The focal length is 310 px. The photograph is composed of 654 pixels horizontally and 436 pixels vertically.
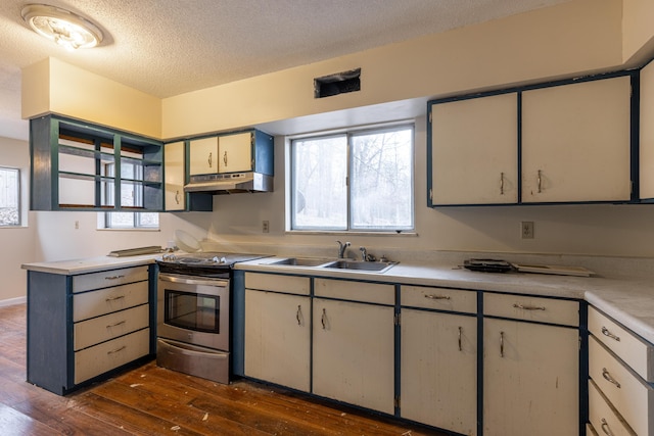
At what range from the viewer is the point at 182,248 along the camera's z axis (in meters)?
3.40

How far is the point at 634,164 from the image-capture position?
1.63 metres

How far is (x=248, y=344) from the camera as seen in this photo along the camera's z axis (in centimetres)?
233

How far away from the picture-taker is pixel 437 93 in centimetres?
200

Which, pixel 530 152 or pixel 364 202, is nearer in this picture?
pixel 530 152

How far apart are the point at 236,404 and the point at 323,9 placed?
2.56 meters

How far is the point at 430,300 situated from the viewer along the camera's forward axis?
1.79 m

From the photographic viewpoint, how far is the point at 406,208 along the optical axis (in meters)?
2.59

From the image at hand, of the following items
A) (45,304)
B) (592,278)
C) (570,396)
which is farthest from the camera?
(45,304)

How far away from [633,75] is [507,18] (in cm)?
72

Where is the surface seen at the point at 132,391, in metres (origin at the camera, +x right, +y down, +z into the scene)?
(-1.41, 1.26, 2.24)

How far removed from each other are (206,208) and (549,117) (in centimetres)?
295

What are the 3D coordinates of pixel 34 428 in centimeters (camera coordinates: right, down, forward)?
(-174, 125, 184)

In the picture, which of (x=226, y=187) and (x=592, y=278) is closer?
(x=592, y=278)

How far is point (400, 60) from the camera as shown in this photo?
83.0 inches

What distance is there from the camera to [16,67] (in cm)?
243

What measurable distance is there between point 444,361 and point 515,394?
0.37 m

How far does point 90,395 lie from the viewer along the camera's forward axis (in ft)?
7.18

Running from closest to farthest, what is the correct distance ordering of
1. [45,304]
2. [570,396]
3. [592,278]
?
[570,396] → [592,278] → [45,304]

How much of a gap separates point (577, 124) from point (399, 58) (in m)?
1.14

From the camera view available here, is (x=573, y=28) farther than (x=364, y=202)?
No

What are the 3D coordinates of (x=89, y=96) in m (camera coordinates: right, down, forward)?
(-1.95, -1.00, 2.54)

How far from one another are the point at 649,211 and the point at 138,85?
155 inches
